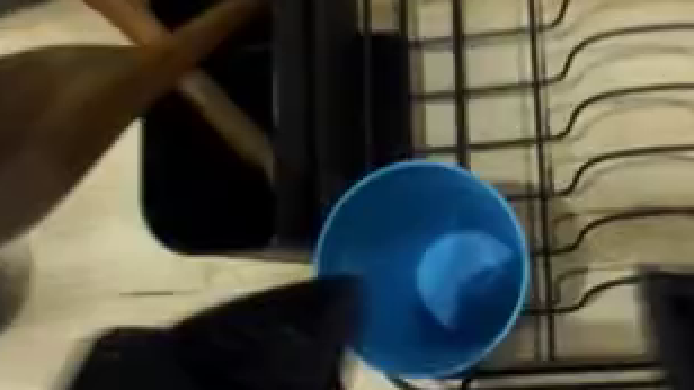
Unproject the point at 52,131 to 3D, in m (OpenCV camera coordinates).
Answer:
(-0.080, -0.017, 0.247)

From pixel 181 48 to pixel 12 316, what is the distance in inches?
9.13

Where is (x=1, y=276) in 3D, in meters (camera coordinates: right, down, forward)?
(-0.178, 0.043, 0.470)

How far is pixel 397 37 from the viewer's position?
0.40m

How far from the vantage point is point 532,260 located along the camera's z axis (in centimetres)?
39.3

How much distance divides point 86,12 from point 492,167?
0.24 m

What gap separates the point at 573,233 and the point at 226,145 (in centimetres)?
16.6

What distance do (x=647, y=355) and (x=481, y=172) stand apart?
11.9 cm

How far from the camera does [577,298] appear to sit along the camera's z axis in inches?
15.10

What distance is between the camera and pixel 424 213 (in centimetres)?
34.5

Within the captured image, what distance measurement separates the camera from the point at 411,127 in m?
0.40

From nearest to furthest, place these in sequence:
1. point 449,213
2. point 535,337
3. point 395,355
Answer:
point 395,355
point 449,213
point 535,337

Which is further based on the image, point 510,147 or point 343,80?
point 510,147

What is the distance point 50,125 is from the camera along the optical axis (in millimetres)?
245

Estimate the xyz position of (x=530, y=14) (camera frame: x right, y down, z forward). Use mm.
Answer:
(91, -90, 402)

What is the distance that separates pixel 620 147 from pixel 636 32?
5.8 centimetres

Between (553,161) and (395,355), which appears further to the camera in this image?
(553,161)

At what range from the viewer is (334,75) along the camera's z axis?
352mm

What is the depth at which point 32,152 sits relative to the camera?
0.24m

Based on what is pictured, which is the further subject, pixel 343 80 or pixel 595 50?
pixel 595 50

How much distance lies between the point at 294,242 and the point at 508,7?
18.2 centimetres

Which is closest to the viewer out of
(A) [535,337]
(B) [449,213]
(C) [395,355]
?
(C) [395,355]

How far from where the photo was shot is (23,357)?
460 millimetres
